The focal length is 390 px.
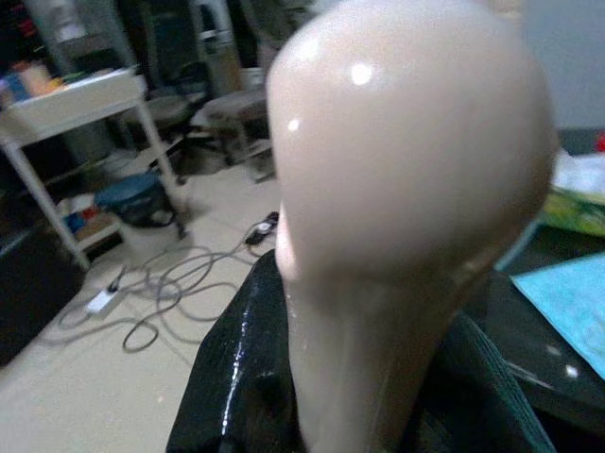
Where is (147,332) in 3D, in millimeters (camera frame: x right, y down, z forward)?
(-467, 314, 1150)

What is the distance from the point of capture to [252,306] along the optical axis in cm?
6.4

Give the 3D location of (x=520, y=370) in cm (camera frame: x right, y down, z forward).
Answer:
(25.3, 16.8, 45.0)

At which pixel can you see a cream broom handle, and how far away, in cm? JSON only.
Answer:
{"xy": [397, 189], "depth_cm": 5.4}

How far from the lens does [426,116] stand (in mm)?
51

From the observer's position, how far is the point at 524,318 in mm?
506

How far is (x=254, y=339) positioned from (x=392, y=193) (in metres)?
0.030

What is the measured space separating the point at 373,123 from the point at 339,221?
0.049 feet

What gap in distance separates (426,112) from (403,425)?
0.155 ft

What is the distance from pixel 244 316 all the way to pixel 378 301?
0.022 m

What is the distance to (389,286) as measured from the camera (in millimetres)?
62

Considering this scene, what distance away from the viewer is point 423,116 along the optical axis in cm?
5.1

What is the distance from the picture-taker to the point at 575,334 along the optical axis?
0.463 m

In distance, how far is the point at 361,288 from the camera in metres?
0.060

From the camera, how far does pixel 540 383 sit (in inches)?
17.10
